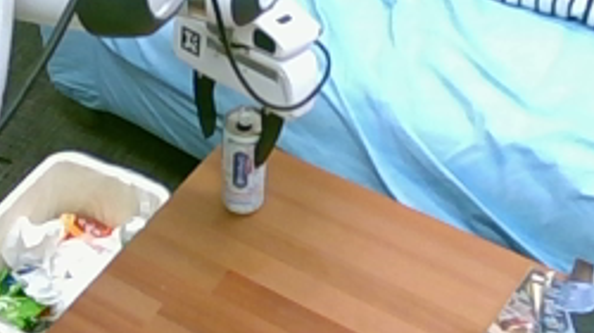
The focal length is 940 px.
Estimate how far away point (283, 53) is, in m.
1.00
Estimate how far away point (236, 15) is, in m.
0.91
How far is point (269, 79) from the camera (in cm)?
105.2
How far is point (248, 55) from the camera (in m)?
1.06
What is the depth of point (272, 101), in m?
1.06
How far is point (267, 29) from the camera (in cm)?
100.5
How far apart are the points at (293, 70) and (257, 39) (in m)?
0.05
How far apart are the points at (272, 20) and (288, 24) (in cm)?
1.9
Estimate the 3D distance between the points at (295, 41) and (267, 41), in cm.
3.0
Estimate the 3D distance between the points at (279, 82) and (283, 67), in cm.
2.9
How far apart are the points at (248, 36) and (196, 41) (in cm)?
11.2
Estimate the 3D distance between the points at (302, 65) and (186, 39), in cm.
17.0
